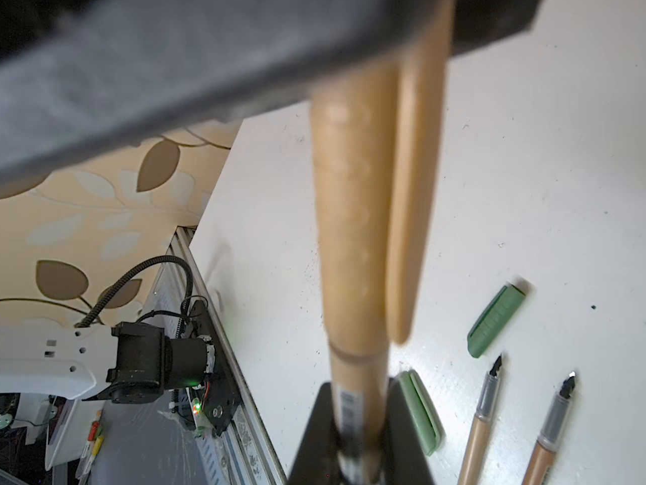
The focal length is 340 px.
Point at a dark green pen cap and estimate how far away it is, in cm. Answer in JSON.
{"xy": [507, 299], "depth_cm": 24.4}
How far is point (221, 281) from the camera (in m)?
0.554
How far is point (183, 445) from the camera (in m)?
0.511
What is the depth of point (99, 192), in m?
0.610
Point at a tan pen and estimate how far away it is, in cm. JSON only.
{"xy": [548, 441], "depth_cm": 21.4}
